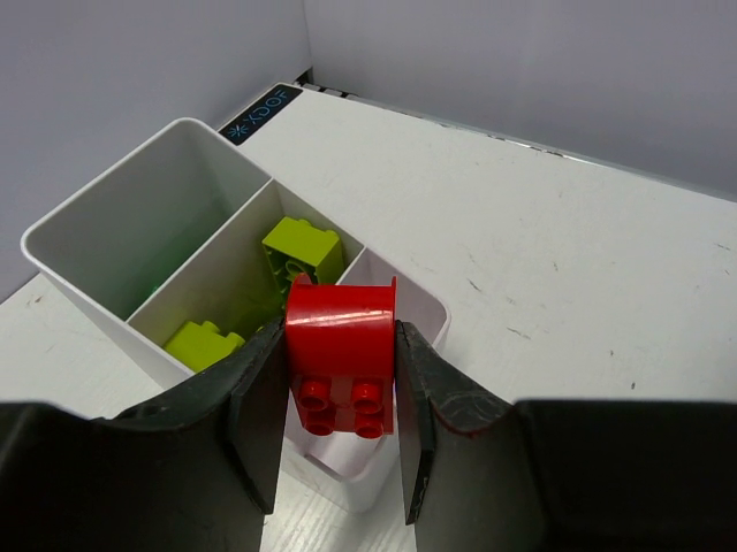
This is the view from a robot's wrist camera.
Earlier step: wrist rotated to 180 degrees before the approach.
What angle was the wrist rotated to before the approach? The wrist was rotated to 180 degrees.
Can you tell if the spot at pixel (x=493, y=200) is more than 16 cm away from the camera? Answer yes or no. Yes.
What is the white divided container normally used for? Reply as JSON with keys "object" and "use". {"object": "white divided container", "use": "sorting and storing small items in separate compartments"}
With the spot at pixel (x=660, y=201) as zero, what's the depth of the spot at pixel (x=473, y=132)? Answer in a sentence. The spot at pixel (x=473, y=132) sits 7 cm further back.
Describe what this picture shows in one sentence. A black two-fingered gripper holds a red toy brick over a white divided bin with lime green bricks in it, on a scuffed white table.
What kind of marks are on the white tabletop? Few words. Dark scuffs and scratches
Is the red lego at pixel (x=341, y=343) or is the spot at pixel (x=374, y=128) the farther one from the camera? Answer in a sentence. My answer is the spot at pixel (x=374, y=128).
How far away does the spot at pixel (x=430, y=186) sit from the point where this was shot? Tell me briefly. Depth: 37 cm.
